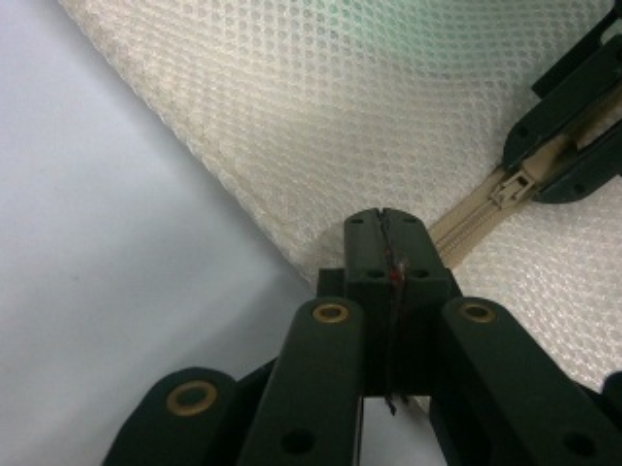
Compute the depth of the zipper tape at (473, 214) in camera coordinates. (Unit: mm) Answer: 119 mm.
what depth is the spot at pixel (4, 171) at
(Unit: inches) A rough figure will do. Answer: 5 in.
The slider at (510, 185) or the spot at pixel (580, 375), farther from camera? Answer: The slider at (510, 185).
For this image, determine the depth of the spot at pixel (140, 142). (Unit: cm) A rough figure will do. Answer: 12 cm.
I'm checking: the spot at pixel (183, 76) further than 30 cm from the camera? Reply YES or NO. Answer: NO.
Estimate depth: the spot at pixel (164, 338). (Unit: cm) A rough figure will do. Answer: 11 cm.
